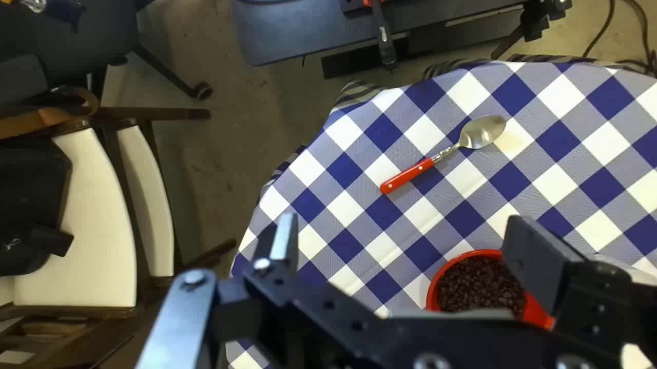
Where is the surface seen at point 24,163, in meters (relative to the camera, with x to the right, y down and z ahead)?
(-0.693, -0.048, 0.859)

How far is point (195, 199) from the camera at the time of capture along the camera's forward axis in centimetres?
148.6

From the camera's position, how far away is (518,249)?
147 millimetres

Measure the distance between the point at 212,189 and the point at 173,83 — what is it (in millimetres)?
412

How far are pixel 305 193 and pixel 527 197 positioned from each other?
0.326 m

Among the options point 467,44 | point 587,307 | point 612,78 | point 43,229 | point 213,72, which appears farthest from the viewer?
point 213,72

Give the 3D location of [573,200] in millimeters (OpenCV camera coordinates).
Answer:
(342, 23, 526)

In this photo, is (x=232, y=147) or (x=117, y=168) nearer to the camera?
(x=117, y=168)

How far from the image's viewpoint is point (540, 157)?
1.721 feet

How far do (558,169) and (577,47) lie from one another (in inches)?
37.08

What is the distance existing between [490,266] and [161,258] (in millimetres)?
914

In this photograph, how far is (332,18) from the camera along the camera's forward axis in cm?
54.0

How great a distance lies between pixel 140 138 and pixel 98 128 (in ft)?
0.340

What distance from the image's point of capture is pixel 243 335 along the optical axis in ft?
0.382

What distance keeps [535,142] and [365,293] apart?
0.337 meters

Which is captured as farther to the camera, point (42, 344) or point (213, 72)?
point (213, 72)

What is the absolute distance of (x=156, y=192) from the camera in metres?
1.068

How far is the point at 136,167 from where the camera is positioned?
1052 millimetres

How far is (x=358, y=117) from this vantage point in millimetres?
562

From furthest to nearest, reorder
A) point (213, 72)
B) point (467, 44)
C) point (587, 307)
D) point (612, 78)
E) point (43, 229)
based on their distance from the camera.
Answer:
point (213, 72)
point (467, 44)
point (43, 229)
point (612, 78)
point (587, 307)

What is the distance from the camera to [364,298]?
610 mm

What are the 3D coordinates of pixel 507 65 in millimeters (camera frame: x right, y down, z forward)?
(243, -162, 513)

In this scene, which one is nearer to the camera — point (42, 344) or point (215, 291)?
point (215, 291)
